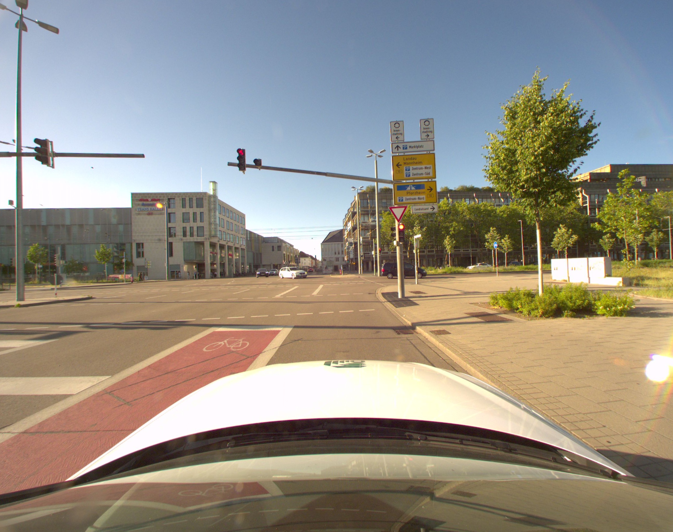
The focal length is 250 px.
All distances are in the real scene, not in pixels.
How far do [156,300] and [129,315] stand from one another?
169 inches

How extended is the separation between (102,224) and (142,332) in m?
75.7

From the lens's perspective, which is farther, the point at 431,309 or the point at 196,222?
the point at 196,222

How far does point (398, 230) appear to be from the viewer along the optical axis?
194 ft

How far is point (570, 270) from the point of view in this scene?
15203 millimetres

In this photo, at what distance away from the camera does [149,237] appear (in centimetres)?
6050

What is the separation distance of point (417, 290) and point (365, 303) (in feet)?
17.5

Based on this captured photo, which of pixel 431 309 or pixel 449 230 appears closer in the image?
pixel 431 309

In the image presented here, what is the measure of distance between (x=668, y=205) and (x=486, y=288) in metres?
87.2

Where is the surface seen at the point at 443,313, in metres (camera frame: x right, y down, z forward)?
(2.97, 1.41, 7.28)

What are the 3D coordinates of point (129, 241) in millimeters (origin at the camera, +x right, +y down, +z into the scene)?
(-50709, -5415, 60381)

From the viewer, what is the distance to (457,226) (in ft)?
176

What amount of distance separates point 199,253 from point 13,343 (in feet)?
214

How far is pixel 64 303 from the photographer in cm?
1197

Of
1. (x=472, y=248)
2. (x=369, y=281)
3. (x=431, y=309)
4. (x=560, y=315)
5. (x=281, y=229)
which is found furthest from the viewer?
(x=472, y=248)

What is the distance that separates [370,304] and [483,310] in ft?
12.4

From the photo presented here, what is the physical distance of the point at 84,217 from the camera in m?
59.7

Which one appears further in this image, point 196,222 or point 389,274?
point 196,222

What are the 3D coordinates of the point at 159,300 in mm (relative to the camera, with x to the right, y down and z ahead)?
(-8886, 1745, 12304)

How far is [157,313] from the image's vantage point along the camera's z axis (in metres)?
8.61

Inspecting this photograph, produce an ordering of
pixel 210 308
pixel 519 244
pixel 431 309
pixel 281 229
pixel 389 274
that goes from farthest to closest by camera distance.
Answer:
pixel 519 244, pixel 281 229, pixel 389 274, pixel 210 308, pixel 431 309

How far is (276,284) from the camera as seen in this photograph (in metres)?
22.7

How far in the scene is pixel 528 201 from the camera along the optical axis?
7334mm
